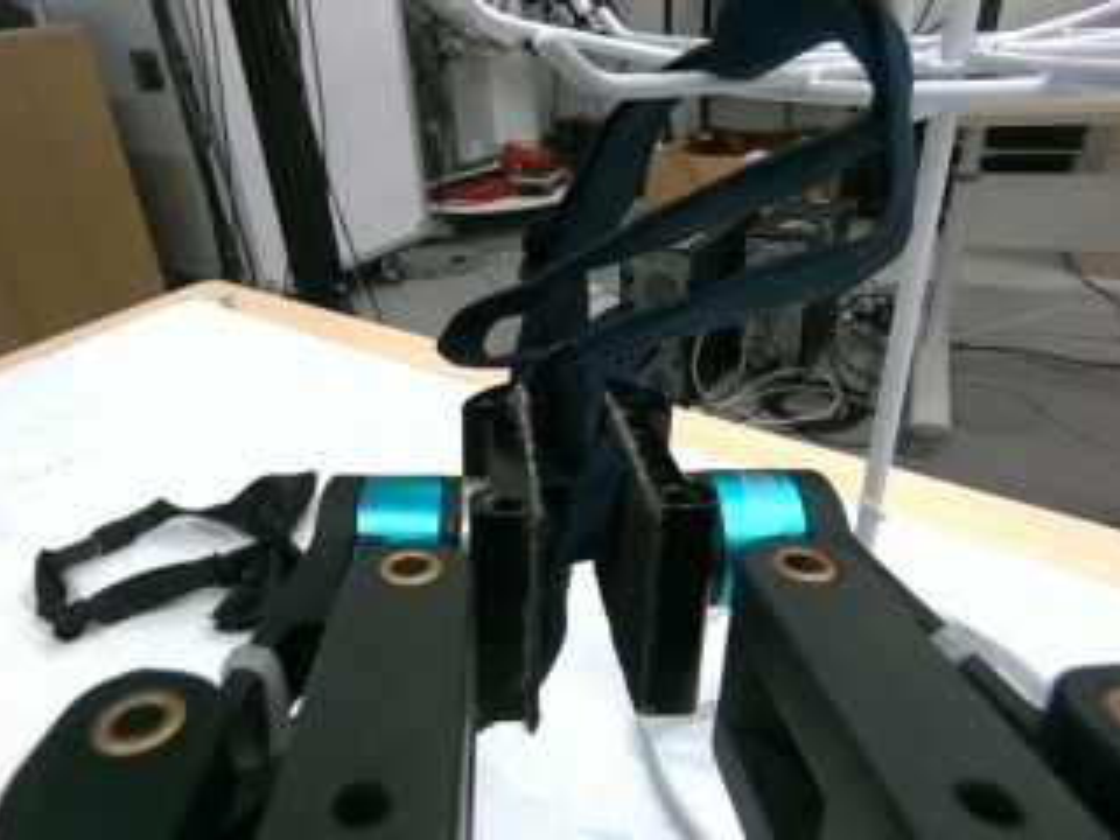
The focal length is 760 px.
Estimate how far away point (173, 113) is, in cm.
210.0
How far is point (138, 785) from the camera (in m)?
0.05
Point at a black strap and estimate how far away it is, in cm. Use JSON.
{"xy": [260, 516], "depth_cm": 36.6}
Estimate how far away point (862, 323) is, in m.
1.91
